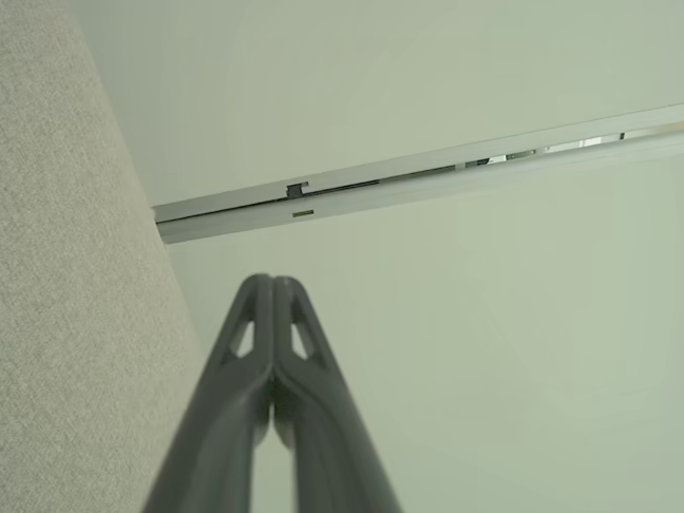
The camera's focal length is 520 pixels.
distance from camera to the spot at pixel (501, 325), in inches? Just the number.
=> 38.7
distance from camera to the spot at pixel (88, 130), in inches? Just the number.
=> 13.3
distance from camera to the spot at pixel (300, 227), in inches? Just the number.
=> 33.8
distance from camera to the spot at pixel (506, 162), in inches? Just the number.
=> 32.8
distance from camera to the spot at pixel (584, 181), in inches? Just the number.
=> 33.8
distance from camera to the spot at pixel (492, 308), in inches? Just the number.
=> 37.9
